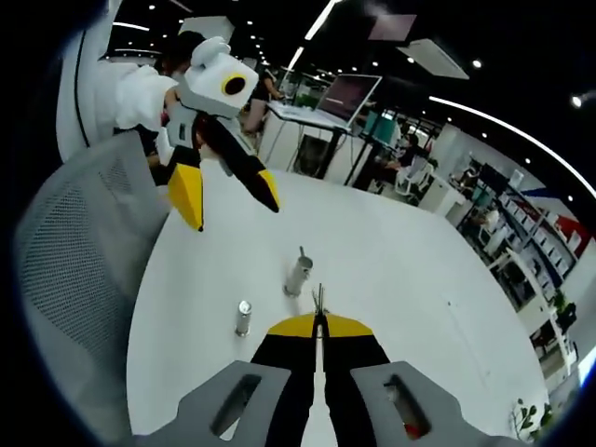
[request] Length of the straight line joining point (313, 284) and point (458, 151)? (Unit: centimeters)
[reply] 581.0cm
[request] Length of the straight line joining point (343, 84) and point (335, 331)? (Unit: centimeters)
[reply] 93.6cm
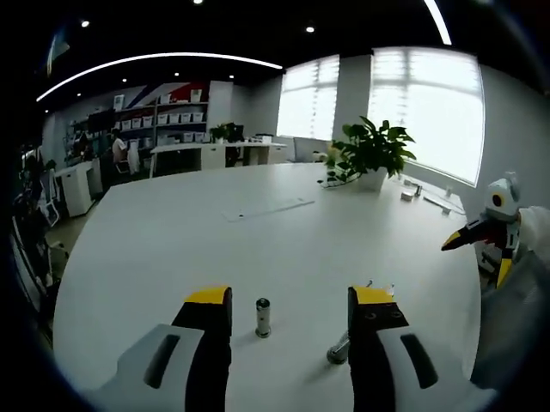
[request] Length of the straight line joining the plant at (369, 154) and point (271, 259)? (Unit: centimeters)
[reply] 70.5cm
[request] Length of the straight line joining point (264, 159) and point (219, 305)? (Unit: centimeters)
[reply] 342.2cm
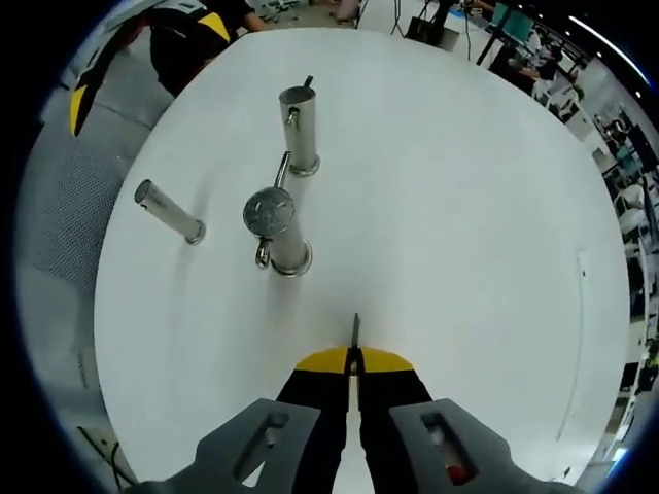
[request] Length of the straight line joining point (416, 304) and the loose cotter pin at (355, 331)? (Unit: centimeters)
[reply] 4.3cm
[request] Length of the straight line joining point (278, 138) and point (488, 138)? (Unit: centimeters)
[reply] 23.7cm
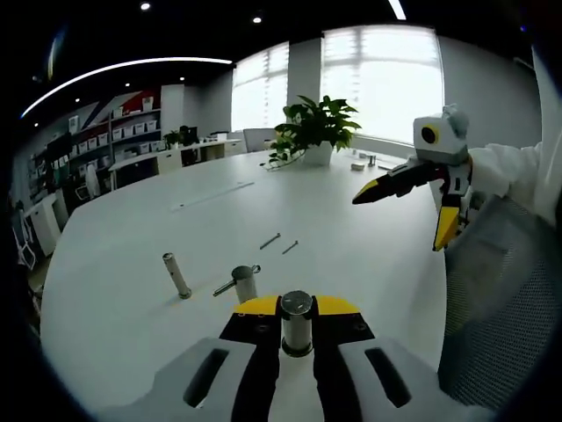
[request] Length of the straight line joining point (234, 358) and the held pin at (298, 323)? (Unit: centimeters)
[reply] 6.0cm
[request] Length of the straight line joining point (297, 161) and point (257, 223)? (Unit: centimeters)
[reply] 69.9cm
